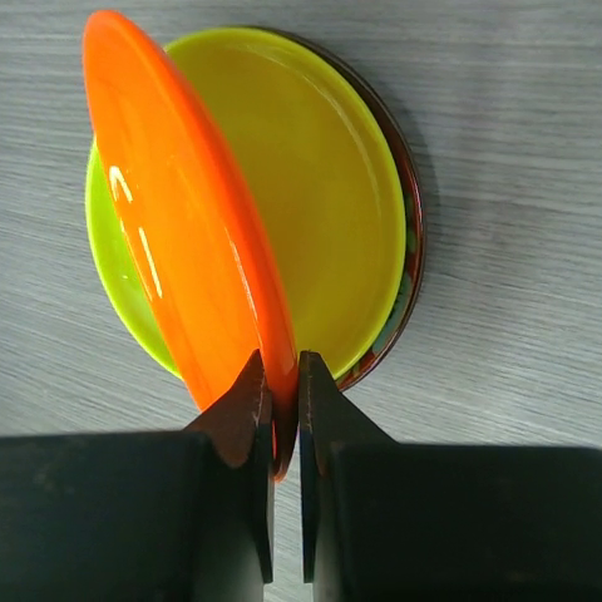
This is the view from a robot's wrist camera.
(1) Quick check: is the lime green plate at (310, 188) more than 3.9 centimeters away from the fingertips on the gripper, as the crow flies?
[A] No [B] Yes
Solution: B
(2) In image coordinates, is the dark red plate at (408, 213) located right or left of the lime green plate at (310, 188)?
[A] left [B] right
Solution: B
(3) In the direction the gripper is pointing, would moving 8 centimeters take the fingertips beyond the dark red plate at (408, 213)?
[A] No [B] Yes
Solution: B
